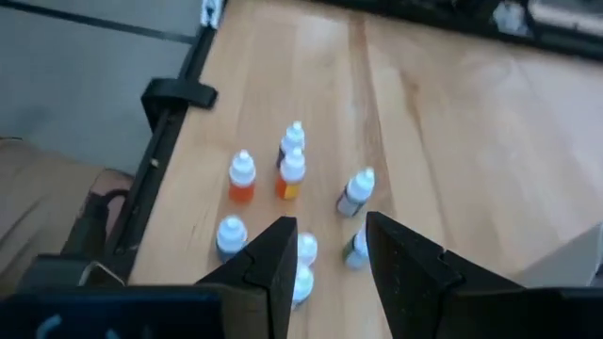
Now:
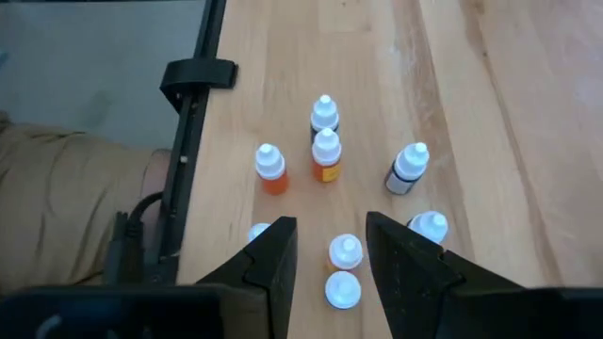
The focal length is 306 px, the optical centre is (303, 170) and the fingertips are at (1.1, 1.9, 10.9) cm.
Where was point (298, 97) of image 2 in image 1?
[268, 126]
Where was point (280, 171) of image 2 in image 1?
[250, 181]
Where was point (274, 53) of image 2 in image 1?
[251, 88]
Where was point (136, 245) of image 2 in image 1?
[101, 227]
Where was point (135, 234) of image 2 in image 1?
[102, 216]
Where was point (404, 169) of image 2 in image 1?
[355, 192]
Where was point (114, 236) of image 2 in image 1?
[84, 213]
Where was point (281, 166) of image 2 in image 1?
[252, 175]
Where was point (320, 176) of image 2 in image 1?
[283, 192]
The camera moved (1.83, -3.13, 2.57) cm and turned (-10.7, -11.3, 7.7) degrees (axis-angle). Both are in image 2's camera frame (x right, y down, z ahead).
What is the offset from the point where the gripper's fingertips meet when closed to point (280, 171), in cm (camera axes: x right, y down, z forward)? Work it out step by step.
Same point in image 1: (250, 181)
Lens distortion: small
Corrected for the turn = (250, 181) rotated by (10.7, 11.3, -7.7) degrees = (309, 127)
Parallax in y = 127 - 171 = -44 px
Pixels from centre = 127 - 170 = -43 px
Depth = (focal length · move down - pixels from centre · move ahead) / parallax = (306 · (-3.13) - (-43) · 2.57) / (-44) = (-957.78 - (-110.51)) / (-44) = -847.27 / (-44) = 19.3 cm
Right of the camera = (x - centre x) · depth / focal length = (280 - 303) · 19.3 / 306 = -1.5 cm
Down from the camera = (y - centre y) · depth / focal length = (171 - 170) · 19.3 / 306 = 0.1 cm
Offset = (right, down, depth) - fingertips = (-1.5, 0.1, 19.3) - (1.1, 1.9, 10.9) = (-2.6, -1.8, 8.4) cm
Between the fingers? no
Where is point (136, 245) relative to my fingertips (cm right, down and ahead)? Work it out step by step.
Same point in image 1: (101, 227)
Lens distortion: small
Corrected for the turn = (101, 227) rotated by (10.7, 11.3, -7.7) degrees = (186, 186)
Parallax in y = 186 - 245 = -59 px
Pixels from centre = 186 - 170 = 16 px
Depth = (focal length · move down - pixels from centre · move ahead) / parallax = (306 · (-3.13) - 16 · 2.57) / (-59) = (-957.78 - 41.12) / (-59) = -998.9 / (-59) = 16.9 cm
Right of the camera = (x - centre x) · depth / focal length = (136 - 303) · 16.9 / 306 = -9.2 cm
Down from the camera = (y - centre y) · depth / focal length = (245 - 170) · 16.9 / 306 = 4.1 cm
Offset = (right, down, depth) - fingertips = (-9.2, 4.1, 16.9) - (1.1, 1.9, 10.9) = (-10.3, 2.2, 6.0) cm
Between the fingers? no
